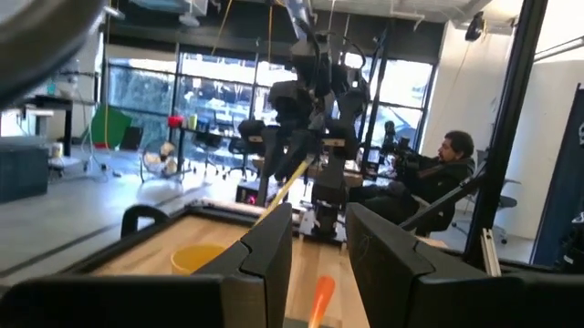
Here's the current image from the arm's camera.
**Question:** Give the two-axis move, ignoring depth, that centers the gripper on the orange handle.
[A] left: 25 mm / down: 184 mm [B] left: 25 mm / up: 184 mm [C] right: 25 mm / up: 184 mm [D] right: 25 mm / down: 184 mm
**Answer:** D

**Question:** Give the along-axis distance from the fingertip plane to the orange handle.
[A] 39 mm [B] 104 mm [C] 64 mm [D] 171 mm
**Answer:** D

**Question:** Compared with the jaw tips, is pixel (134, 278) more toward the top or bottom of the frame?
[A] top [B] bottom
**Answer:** B

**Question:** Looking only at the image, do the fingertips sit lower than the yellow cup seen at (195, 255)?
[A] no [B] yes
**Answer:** A

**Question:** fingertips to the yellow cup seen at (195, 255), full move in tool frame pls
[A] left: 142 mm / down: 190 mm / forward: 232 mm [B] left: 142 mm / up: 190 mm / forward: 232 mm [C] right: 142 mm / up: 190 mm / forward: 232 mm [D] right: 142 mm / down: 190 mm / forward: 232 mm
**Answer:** A

